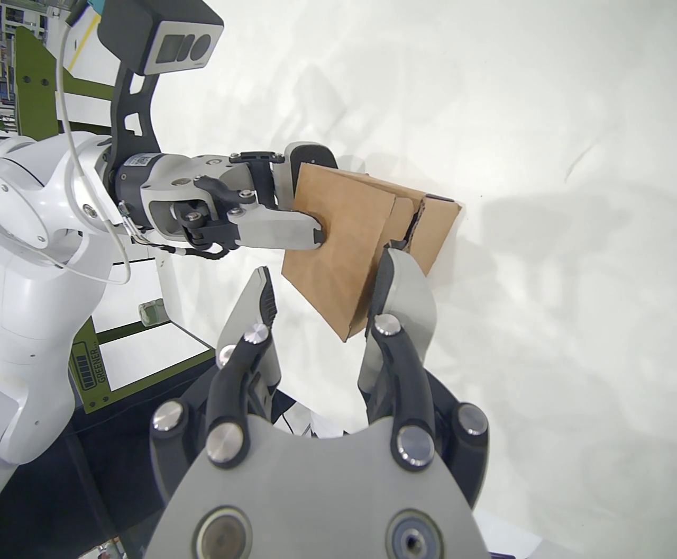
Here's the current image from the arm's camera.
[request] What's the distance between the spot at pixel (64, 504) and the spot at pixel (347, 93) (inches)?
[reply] 35.3 in
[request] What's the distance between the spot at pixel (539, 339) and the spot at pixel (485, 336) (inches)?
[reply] 1.4 in
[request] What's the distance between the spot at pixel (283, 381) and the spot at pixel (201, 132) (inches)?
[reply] 14.8 in
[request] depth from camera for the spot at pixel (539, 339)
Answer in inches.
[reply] 6.6 in
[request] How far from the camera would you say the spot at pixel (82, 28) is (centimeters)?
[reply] 250.7 cm
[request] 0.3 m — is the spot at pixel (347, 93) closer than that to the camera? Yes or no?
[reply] Yes
